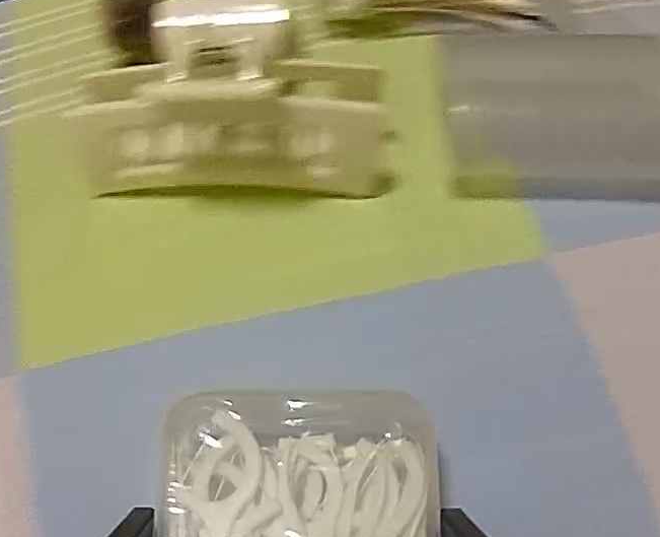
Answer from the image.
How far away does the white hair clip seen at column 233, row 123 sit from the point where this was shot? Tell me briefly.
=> Estimated at 19.9 centimetres.
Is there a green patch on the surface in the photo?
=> Yes, there is.
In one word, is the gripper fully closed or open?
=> Open
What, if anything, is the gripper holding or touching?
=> It is holding a clear plastic box filled with white floss picks.
